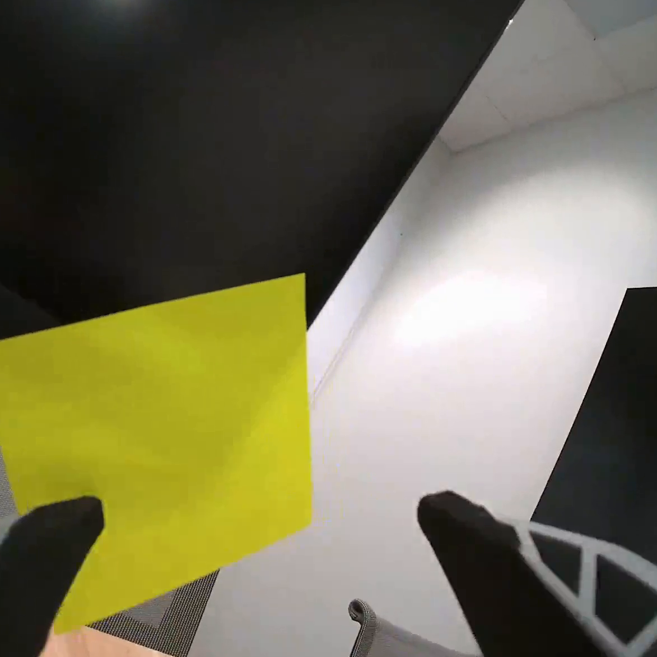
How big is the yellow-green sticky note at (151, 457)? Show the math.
Actual size ≈ 7.4 cm
Edge pixels: (12, 490), (308, 420)
Size in the image = √((308 − 12)² + (490 − 420)²) = 304 px
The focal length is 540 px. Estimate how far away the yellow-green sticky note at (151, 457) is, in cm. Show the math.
Distance = focal length × actual size ÷ size in the image = 540 × 7.4 ÷ 304 = 13.1 cm
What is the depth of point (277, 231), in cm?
12.5
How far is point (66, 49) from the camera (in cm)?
8.7
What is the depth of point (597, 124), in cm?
210.0
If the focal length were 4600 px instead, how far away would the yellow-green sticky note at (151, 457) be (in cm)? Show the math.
Distance = focal length × actual size ÷ size in the image = 4600 × 7.4 ÷ 304 = 112.0 cm
